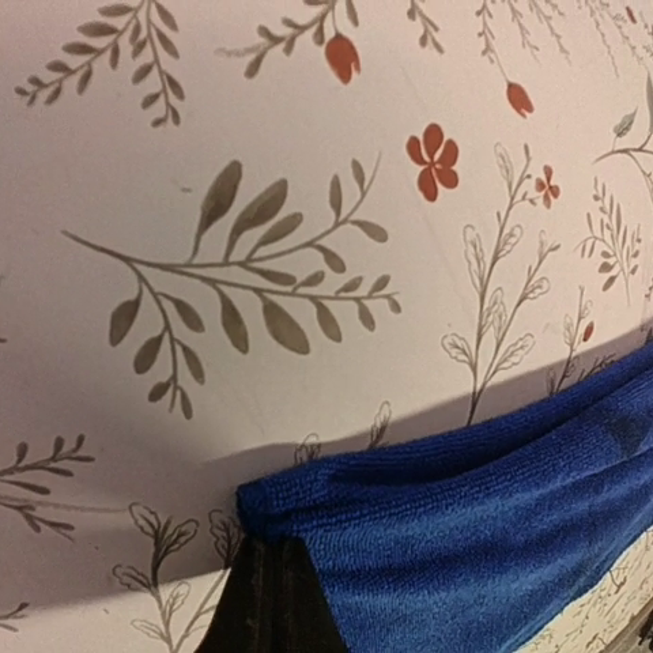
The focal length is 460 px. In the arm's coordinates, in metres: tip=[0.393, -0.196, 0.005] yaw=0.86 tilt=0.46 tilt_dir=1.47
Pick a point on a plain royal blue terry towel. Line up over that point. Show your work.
Plain royal blue terry towel: pixel (455, 540)
Spot straight below the gripper: (264, 542)
Error right in the image ~ 0.056 m
Error up in the image ~ -0.015 m
Image right, in the arm's axes = (cos(yaw), sin(yaw)) = (cos(0.86), sin(0.86)) = (0.652, 0.758)
Image up, in the arm's axes = (-sin(yaw), cos(yaw)) = (-0.758, 0.652)
Move = error right * image right + error up * image up = 0.056 * (0.652, 0.758) + (-0.015) * (-0.758, 0.652) = (0.048, 0.033) m
Target = tip + move = (0.393, -0.196) + (0.048, 0.033) = (0.441, -0.163) m
Length of the move = sqrt(0.048**2 + 0.033**2) = 0.058 m
Lined up before the move (within 0.02 m)? 0.058 >= 0.02, so no
